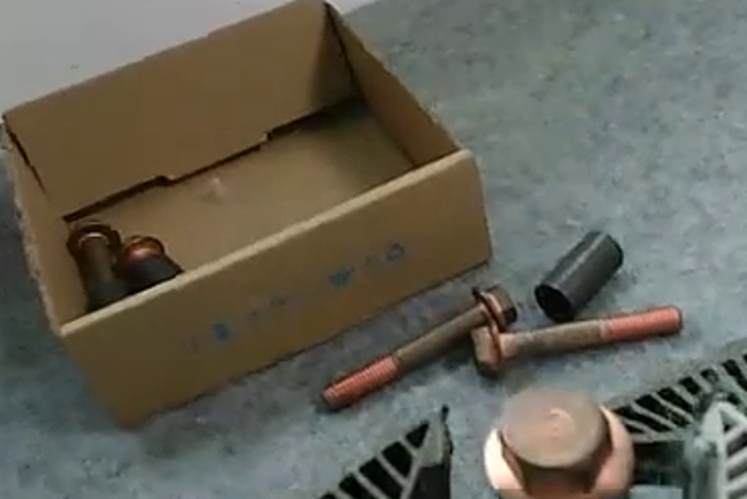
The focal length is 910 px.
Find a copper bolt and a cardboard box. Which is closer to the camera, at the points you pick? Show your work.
Copper bolt: pixel (495, 346), depth ≈ 31.3 cm
Cardboard box: pixel (307, 194), depth ≈ 40.6 cm
Compare the depths: 31.3 < 40.6
Closer to the camera: copper bolt
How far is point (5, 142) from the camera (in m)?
0.375
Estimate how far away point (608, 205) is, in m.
0.380
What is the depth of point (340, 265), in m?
0.327
